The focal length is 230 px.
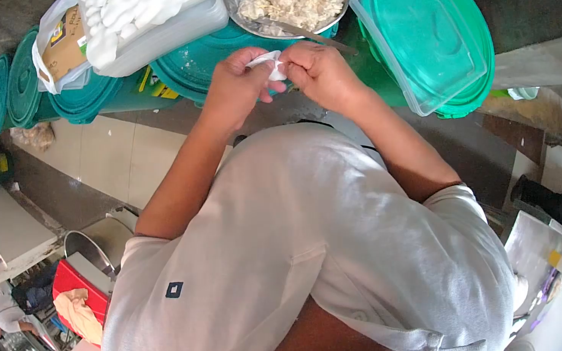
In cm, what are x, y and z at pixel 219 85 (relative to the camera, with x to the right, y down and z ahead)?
(-7.5, -11.1, 26.9)

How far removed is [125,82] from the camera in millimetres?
475

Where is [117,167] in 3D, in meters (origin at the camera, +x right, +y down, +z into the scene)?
(-1.213, -0.050, 1.437)

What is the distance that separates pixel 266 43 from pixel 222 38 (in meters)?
0.097

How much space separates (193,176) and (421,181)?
1.046 ft

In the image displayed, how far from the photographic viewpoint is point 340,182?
0.239m

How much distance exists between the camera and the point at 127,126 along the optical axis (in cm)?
135.3

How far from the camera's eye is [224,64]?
0.887ft

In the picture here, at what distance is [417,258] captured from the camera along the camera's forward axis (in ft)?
0.535

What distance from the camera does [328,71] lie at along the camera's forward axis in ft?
0.852

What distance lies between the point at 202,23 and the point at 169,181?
298 millimetres

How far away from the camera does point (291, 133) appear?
1.067 feet

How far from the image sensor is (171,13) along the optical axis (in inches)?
11.81

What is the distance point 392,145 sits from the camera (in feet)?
0.960

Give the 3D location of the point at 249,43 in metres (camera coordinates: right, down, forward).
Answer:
(-0.063, -0.284, 0.442)
